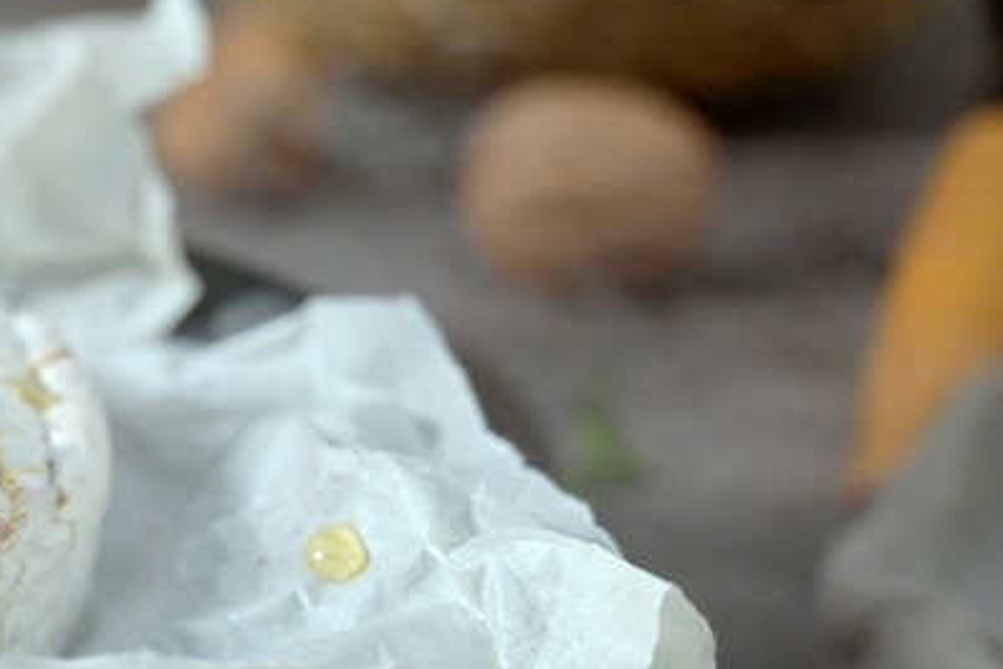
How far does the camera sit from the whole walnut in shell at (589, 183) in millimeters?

546 mm

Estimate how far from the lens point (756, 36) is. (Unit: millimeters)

593 mm

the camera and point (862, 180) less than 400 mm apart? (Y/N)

N

